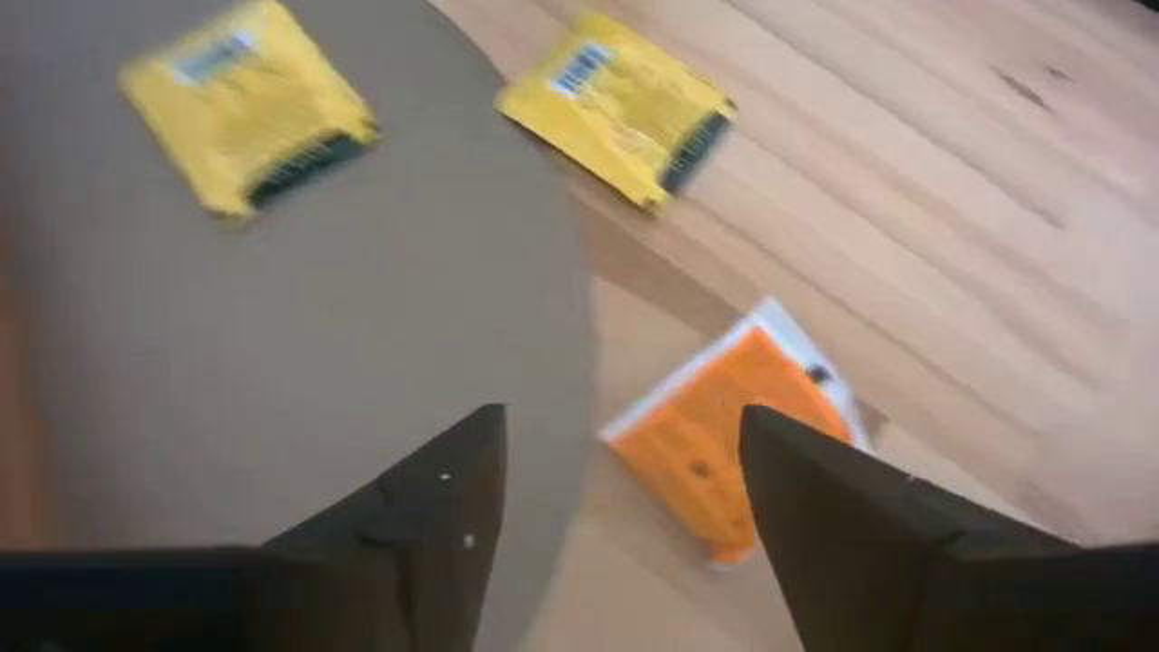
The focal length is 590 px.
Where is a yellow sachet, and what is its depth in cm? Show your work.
Location: (250, 109)
Edge pixels: (169, 153), (325, 60)
Size in pixels = √((325 - 169)² + (153 - 60)²) = 182 px
Physical size ≈ 6.4 cm
Depth = focal length · physical size / size in pixels = 590 · 6.4 / 182 = 20.7 cm
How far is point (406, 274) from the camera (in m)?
0.206
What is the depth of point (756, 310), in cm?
21.3
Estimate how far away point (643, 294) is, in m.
0.211
